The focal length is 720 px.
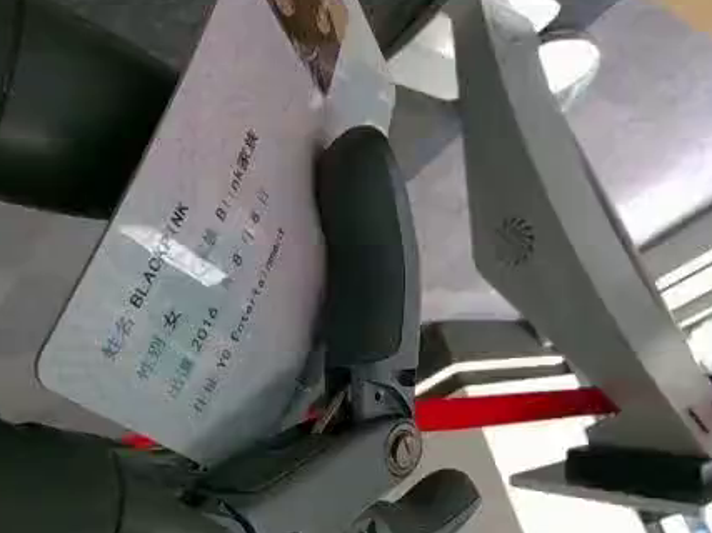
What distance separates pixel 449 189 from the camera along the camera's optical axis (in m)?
2.20

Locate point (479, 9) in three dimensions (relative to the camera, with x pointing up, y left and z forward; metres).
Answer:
(0.492, -0.236, 1.408)

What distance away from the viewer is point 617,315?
3.936 feet

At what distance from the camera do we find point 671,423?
3.632ft

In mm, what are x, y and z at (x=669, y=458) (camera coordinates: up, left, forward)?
(-294, -477, 1084)

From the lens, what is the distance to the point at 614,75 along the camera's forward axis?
1.95 m

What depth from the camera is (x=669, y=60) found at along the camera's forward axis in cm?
197.0

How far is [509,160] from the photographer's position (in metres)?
1.35

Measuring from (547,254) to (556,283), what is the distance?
0.186 feet

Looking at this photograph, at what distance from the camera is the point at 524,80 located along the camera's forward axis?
1428 mm

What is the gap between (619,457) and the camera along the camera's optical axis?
1142 millimetres

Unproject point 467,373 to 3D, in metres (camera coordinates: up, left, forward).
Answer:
(-0.500, -0.514, 3.318)

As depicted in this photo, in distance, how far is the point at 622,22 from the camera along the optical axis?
1.75 m
